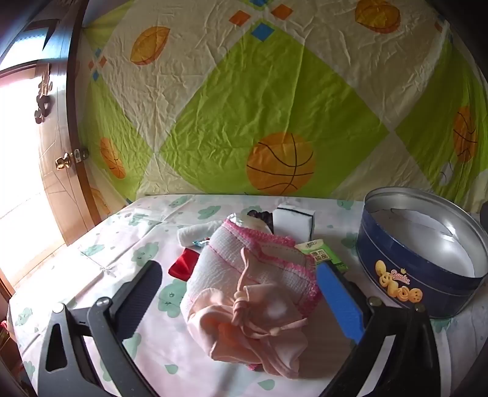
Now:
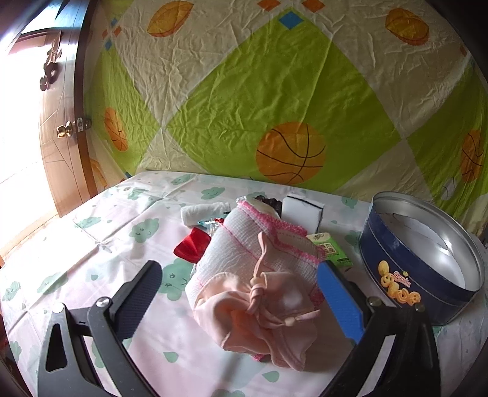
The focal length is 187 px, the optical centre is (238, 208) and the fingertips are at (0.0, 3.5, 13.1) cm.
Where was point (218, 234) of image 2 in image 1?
[204, 253]
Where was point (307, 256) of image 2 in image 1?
[292, 266]
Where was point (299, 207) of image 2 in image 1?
[289, 217]
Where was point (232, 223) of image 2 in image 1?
[216, 241]
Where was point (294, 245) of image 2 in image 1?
[279, 256]
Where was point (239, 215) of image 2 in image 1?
[222, 233]
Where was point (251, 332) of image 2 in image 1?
[238, 343]
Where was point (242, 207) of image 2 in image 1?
[225, 225]
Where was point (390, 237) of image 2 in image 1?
[383, 236]
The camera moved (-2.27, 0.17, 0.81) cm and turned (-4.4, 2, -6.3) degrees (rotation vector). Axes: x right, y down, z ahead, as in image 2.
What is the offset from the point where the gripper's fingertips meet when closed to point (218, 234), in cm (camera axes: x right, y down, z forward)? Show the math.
In image 1: (204, 253)
Lens distortion: small
With the camera's turn undone = (204, 253) rotated by (4.4, -2, 6.3) degrees = (194, 234)
Disparity in x = 194 - 218 = -24 px
Pixels from centre = 194 - 238 = -44 px
Depth = (focal length * move right - pixels from centre * move ahead) / disparity = (187 * (-2.27) - (-44) * 0.81) / (-24) = (-424.49 - (-35.64)) / (-24) = -388.85 / (-24) = 16.2 cm
Right of the camera = (x - centre x) * depth / focal length = (218 - 238) * 16.2 / 187 = -1.7 cm
Down from the camera = (y - centre y) * depth / focal length = (234 - 208) * 16.2 / 187 = 2.3 cm
Offset = (right, down, depth) - fingertips = (-1.7, 2.3, 16.2) - (0.0, 3.5, 13.1) = (-1.7, -1.2, 3.1) cm
Between the fingers? no
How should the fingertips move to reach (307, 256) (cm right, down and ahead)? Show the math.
In image 1: (292, 266)
Lens distortion: small
With the camera's turn undone = (292, 266) rotated by (4.4, -2, 6.3) degrees = (278, 255)
Disparity in x = 278 - 307 = -29 px
Pixels from centre = 278 - 238 = 40 px
Depth = (focal length * move right - pixels from centre * move ahead) / disparity = (187 * (-2.27) - 40 * 0.81) / (-29) = (-424.49 - 32.4) / (-29) = -456.89 / (-29) = 15.8 cm
Right of the camera ≈ 6.2 cm
Down from the camera ≈ 4.3 cm
Offset = (right, down, depth) - fingertips = (6.2, 4.3, 15.8) - (0.0, 3.5, 13.1) = (6.2, 0.8, 2.7) cm
Between the fingers? no
